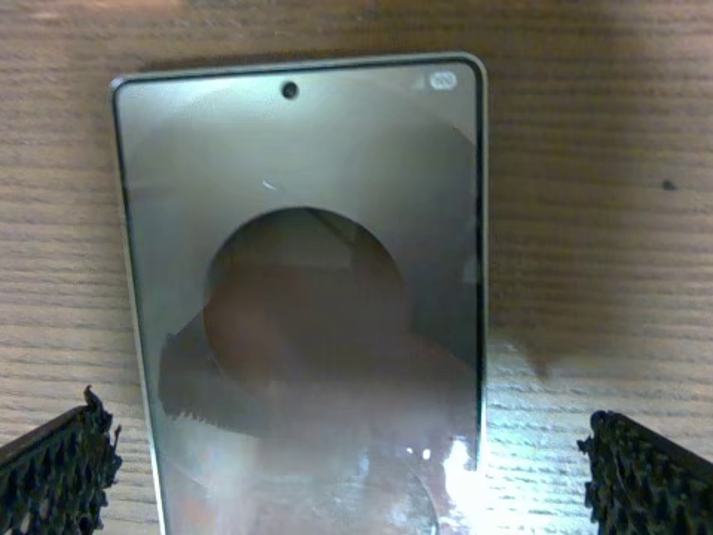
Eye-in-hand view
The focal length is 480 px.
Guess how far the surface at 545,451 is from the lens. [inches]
roughly 4.6 inches

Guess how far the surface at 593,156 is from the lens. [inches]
roughly 4.1 inches

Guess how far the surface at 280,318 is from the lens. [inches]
roughly 4.2 inches

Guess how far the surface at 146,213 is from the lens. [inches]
roughly 4.1 inches

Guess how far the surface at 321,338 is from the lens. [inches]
roughly 4.2 inches

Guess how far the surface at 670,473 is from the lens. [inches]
roughly 2.8 inches

